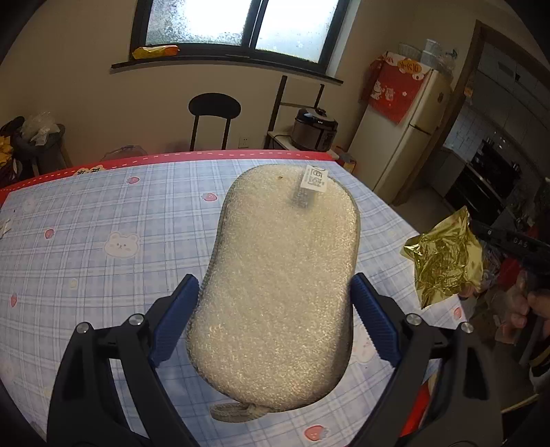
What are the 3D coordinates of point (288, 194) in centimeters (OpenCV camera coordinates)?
(0.8, -1.6, 12.8)

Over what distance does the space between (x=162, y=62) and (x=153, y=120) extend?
34.7 cm

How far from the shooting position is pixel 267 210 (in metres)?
0.12

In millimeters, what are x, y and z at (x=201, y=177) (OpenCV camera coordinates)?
(-155, -91, 423)

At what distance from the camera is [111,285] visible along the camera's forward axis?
8.67 inches

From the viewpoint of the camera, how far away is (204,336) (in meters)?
0.08

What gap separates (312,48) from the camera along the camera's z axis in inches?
47.44

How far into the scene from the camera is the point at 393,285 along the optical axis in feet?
1.10

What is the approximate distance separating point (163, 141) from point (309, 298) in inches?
51.75

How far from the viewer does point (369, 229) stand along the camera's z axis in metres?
0.43

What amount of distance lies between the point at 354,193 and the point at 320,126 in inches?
31.51

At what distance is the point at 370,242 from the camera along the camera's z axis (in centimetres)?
40.2

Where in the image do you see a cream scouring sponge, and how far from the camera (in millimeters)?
(282, 275), 102 millimeters

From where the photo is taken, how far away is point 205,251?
306mm

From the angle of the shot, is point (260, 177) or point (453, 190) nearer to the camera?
point (260, 177)

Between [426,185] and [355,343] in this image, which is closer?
[355,343]

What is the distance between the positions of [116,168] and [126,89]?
78.0 centimetres

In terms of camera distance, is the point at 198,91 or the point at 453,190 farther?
the point at 453,190
